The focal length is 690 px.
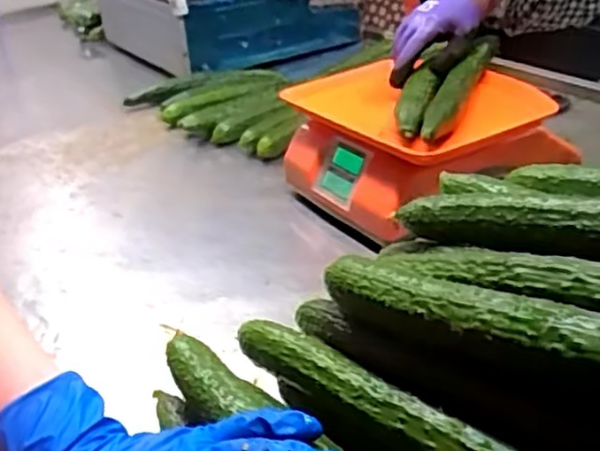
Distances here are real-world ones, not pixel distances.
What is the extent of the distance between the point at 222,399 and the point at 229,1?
123.8 centimetres

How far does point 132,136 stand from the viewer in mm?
1243

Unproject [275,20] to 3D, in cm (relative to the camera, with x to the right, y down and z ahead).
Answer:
(-5.4, -44.0, 154.1)

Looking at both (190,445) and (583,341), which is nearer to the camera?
(583,341)

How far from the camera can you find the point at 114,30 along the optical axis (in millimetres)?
1725

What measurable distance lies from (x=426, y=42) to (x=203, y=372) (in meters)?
0.607

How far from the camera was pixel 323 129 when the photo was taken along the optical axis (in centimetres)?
89.8

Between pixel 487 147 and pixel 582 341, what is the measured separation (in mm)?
466

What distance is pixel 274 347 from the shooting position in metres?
0.432

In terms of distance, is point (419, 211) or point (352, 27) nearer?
point (419, 211)

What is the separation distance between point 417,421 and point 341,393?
5.4 cm

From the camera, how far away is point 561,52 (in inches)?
46.41

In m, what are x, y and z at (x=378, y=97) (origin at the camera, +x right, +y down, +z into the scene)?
(0.100, -0.164, 0.912)

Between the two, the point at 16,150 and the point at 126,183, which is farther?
the point at 16,150

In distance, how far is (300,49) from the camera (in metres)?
1.553

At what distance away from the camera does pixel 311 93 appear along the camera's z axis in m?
0.937

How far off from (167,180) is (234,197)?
0.462 ft

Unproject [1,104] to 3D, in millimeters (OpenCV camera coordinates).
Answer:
(-850, -340, 1983)

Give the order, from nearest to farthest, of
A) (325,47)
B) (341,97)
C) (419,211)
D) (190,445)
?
(190,445), (419,211), (341,97), (325,47)

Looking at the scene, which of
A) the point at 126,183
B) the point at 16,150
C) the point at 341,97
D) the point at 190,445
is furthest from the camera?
the point at 16,150

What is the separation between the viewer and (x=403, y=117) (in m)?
0.756

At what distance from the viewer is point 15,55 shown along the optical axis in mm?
2148

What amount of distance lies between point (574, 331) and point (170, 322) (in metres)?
0.505
